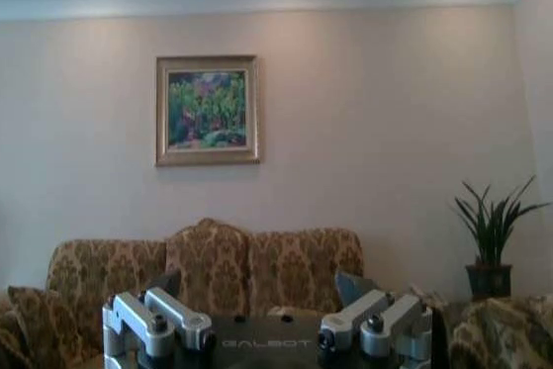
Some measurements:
Q: I'd like to know the width of the framed painting at [208, 110].
A: roughly 0.78 metres
Q: Give me the depth of the framed painting at [208, 110].
A: roughly 2.47 metres
Q: If you measured straight from the potted plant at [493, 232] to the framed painting at [208, 110] with a ruler, what would you get?
A: roughly 2.08 metres
